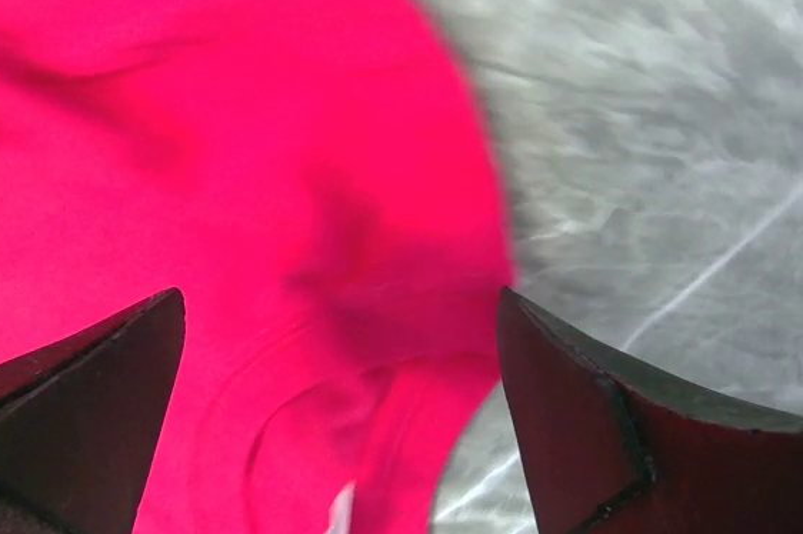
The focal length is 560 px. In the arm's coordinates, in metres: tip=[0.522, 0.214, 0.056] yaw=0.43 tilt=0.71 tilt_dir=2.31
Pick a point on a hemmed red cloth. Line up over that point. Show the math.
Hemmed red cloth: pixel (153, 93)
Where the gripper would land: (361, 277)
Error right in the picture ~ -0.067 m
Error up in the picture ~ 0.056 m
Picture right, in the arm's axes = (cos(yaw), sin(yaw)) = (cos(0.43), sin(0.43)) = (0.909, 0.417)
Picture up, in the arm's axes = (-sin(yaw), cos(yaw)) = (-0.417, 0.909)
Move = error right * picture right + error up * picture up = -0.067 * (0.909, 0.417) + 0.056 * (-0.417, 0.909) = (-0.084, 0.023) m
New position = tip + move = (0.522, 0.214) + (-0.084, 0.023) = (0.438, 0.237) m
Distance to move = sqrt((-0.084)**2 + 0.023**2) = 0.087 m
Lined up before moving (within 0.02 m)? 0.087 >= 0.02, so no
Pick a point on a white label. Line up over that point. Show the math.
White label: pixel (337, 533)
Where the gripper would land: (361, 277)
Error right in the picture ~ -0.010 m
Error up in the picture ~ -0.096 m
Picture right, in the arm's axes = (cos(yaw), sin(yaw)) = (cos(0.43), sin(0.43)) = (0.909, 0.417)
Picture up, in the arm's axes = (-sin(yaw), cos(yaw)) = (-0.417, 0.909)
Move = error right * picture right + error up * picture up = -0.010 * (0.909, 0.417) + (-0.096) * (-0.417, 0.909) = (0.031, -0.091) m
New position = tip + move = (0.522, 0.214) + (0.031, -0.091) = (0.553, 0.123) m
Distance to move = sqrt(0.031**2 + (-0.091)**2) = 0.096 m
Lined up before moving (within 0.02 m)? 0.096 >= 0.02, so no
